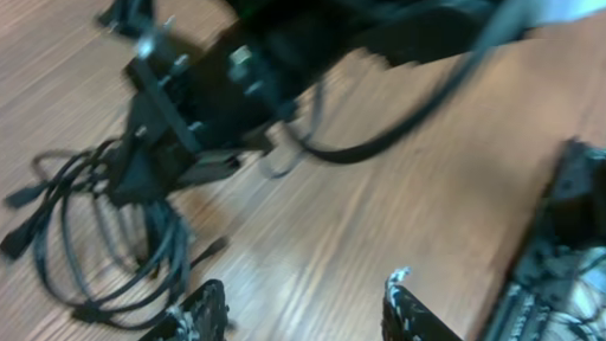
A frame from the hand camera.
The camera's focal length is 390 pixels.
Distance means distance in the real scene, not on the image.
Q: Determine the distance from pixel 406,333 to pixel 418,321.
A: 4 mm
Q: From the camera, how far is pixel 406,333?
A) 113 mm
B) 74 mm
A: B
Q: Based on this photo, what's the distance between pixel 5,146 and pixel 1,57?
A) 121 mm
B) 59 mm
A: A
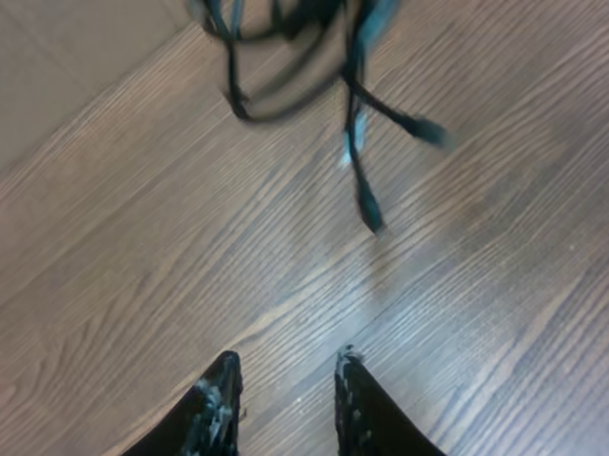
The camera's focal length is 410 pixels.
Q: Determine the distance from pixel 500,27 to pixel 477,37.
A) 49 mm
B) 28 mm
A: B
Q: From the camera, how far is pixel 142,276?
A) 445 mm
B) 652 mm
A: A
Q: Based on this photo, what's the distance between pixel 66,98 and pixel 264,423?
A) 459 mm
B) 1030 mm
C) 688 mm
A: A
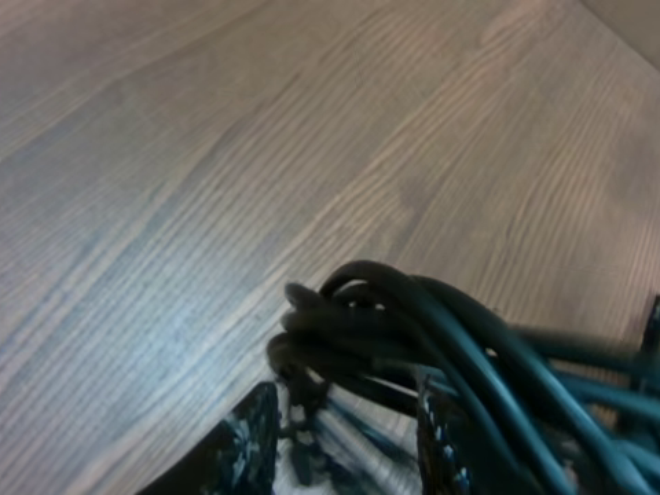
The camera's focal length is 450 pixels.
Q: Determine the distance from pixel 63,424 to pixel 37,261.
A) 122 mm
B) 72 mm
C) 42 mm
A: A
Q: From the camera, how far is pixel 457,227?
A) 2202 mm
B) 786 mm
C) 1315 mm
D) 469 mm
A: D
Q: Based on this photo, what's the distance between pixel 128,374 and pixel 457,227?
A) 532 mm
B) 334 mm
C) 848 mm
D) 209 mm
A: B
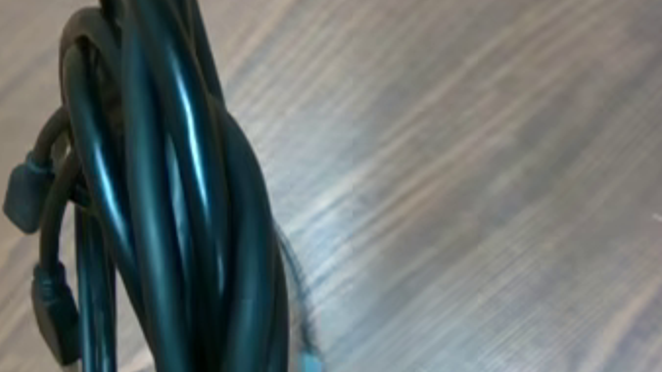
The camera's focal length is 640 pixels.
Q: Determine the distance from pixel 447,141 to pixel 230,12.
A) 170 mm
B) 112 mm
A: A
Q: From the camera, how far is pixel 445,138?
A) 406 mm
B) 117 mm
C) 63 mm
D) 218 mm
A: A
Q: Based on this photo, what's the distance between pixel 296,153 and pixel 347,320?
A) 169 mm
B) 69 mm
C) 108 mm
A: C
